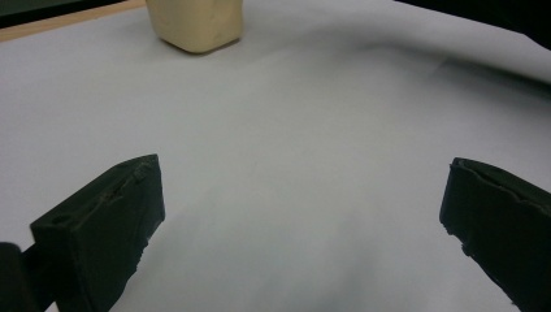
(1) Could you check which is nearer to the camera, the cup @ (194, 26) or pixel (142, 264)?
Solution: Pixel (142, 264)
(2) Could you check which is nearer to the camera, pixel (447, 64) or pixel (428, 204)?
Solution: Pixel (428, 204)
(3) Could you check which is nearer to the camera, pixel (329, 276) or pixel (24, 117)?
Solution: Pixel (329, 276)
(4) Could you check which is nearer to the camera, pixel (378, 246) or pixel (485, 230)?
Solution: Pixel (485, 230)
